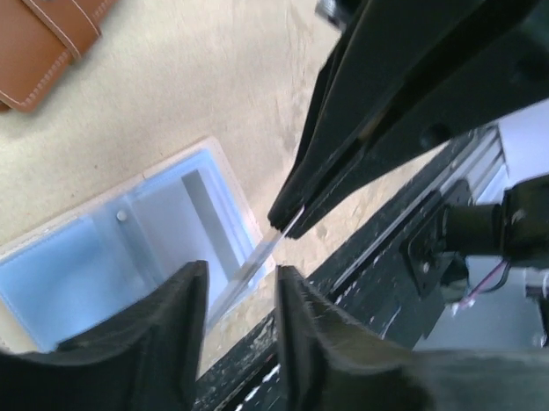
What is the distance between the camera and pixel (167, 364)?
8.9 cm
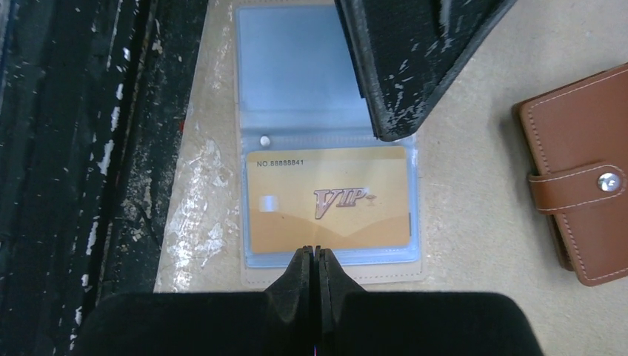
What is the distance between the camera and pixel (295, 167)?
17.3 cm
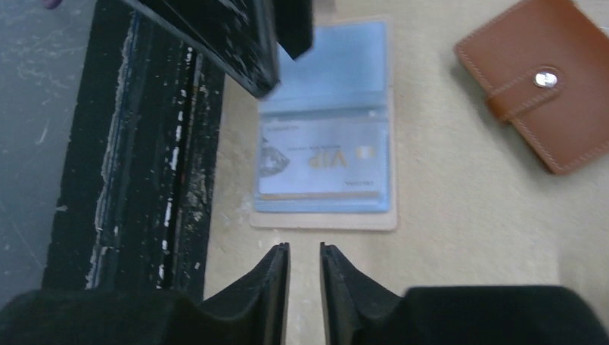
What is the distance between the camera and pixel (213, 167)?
26.5 cm
